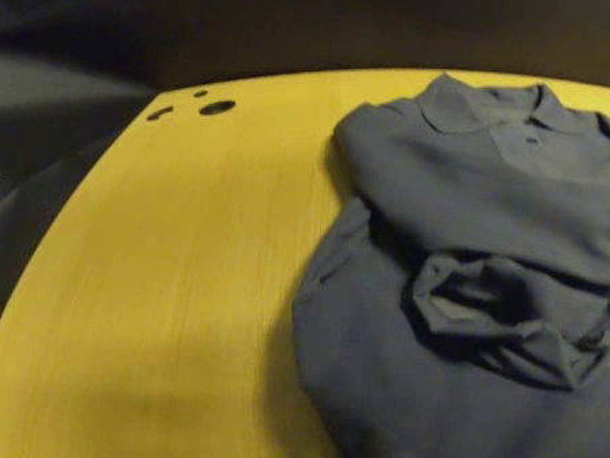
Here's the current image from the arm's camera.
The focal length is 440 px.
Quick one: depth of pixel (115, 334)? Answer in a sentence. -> Pixel (115, 334) has a depth from the camera of 29.0 centimetres.
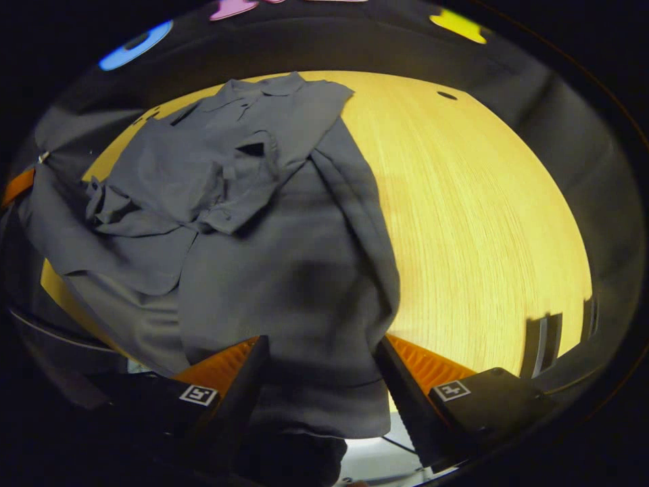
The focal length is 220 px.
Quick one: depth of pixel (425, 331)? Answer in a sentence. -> Pixel (425, 331) has a depth from the camera of 14.0 centimetres.
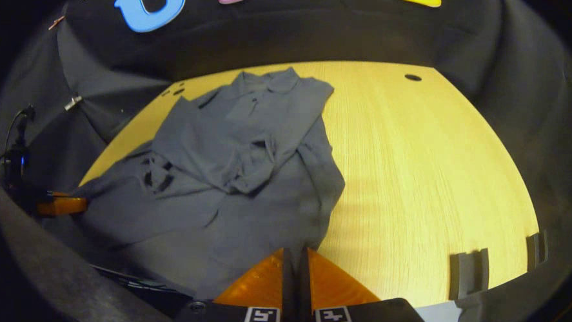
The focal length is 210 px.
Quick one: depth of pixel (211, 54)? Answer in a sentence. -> Pixel (211, 54) has a depth from the camera of 64.7 centimetres.
